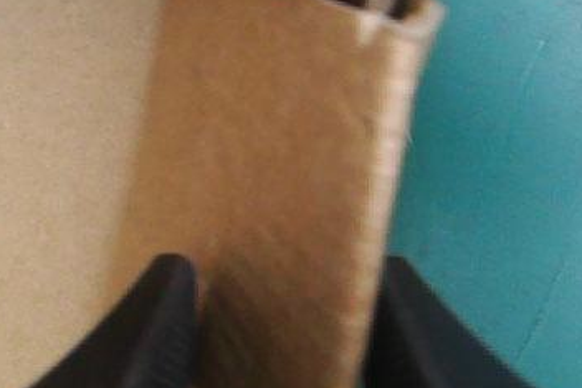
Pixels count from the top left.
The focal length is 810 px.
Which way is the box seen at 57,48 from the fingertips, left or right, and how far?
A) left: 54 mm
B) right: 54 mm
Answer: A
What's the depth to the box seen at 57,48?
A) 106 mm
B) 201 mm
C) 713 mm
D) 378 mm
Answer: B
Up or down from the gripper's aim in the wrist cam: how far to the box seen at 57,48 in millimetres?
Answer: Up: 14 mm.
